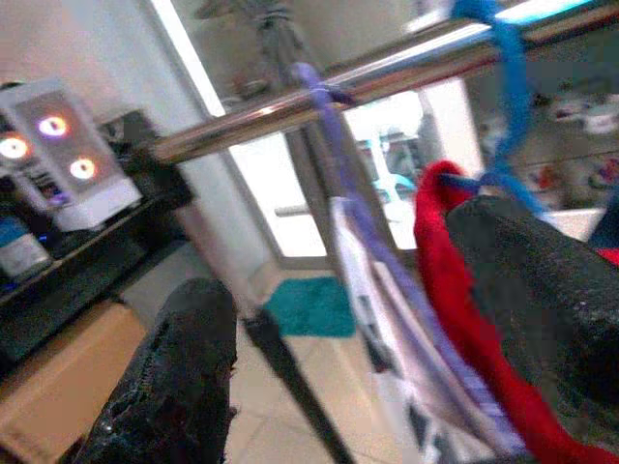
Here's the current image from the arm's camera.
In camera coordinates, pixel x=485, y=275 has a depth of 8.9 cm.
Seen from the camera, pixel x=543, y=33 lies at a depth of 13.0 cm.
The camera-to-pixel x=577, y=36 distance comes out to 12.8 cm.
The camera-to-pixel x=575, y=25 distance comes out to 12.6 cm.
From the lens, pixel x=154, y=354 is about 7.0 cm away.
